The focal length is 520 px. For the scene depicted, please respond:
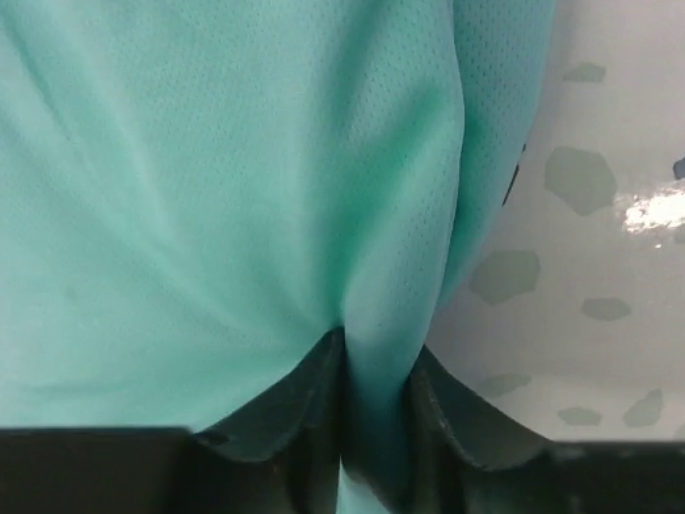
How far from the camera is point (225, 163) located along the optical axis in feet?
0.462

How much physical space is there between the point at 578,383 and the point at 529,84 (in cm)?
8.3

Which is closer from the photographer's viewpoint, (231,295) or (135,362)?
(231,295)

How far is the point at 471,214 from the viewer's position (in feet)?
0.398

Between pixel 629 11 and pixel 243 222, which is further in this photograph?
pixel 243 222

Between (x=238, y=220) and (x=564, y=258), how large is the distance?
3.44 inches

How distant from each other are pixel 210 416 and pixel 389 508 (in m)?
0.075

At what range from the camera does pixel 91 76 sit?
0.143 metres

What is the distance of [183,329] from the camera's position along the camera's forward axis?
0.167m

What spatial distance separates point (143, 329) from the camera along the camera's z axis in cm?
17.2

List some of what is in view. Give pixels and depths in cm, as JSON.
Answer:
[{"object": "turquoise cloth", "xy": [379, 394], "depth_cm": 12.3}]

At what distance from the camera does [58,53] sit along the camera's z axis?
5.67 inches

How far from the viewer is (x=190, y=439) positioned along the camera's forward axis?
0.040m

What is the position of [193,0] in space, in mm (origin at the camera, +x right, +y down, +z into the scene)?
(-35, -61, 128)

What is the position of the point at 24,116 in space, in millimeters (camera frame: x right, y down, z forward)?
(-93, -41, 158)

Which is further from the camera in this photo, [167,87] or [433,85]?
[167,87]

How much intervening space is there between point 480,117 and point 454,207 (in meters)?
0.020

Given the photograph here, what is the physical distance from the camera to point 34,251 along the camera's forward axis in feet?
0.580
